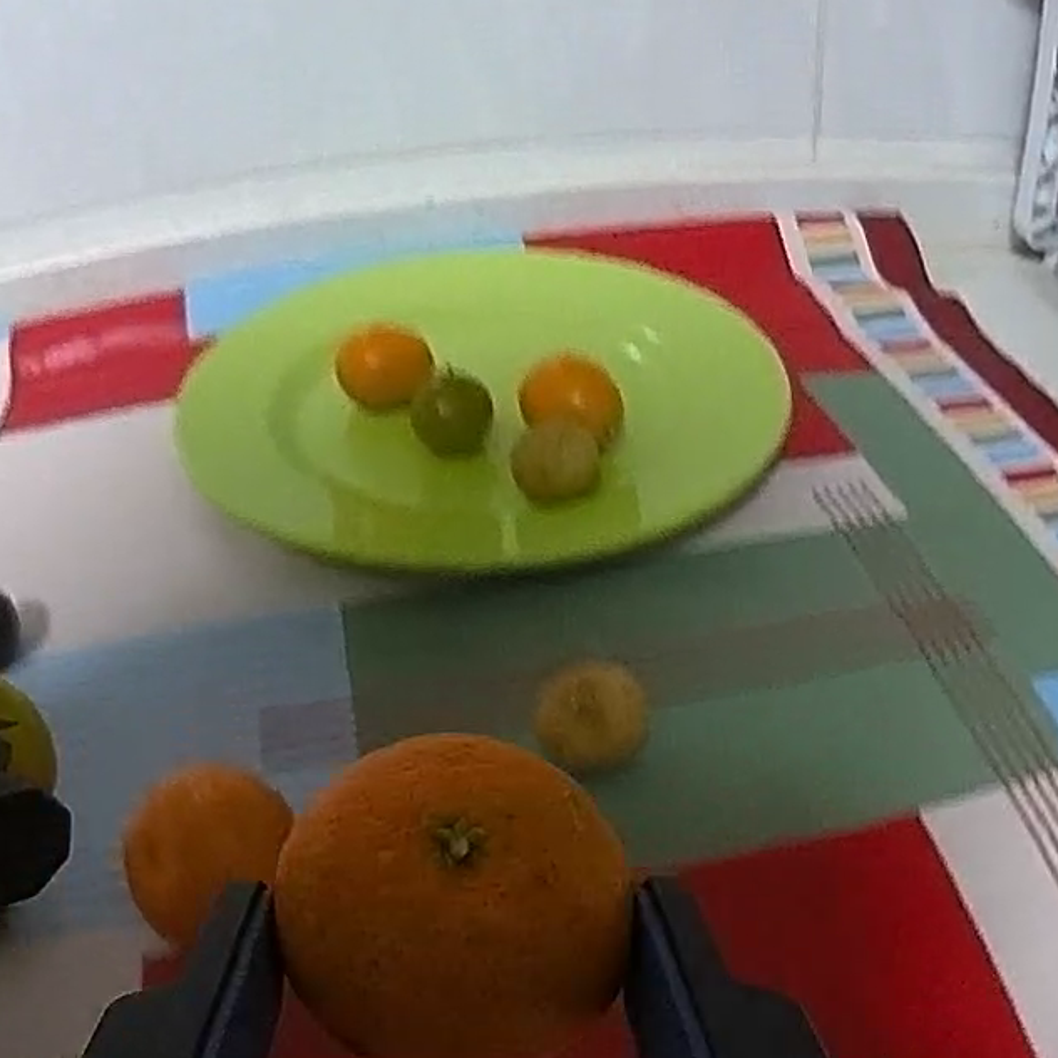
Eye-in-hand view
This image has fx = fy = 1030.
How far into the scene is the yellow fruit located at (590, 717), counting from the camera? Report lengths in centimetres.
23.8 centimetres.
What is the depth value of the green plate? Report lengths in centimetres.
35.1 centimetres.
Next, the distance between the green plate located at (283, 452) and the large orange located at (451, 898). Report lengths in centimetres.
26.8 centimetres.
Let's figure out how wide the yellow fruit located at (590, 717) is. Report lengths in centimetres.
2.7 centimetres.
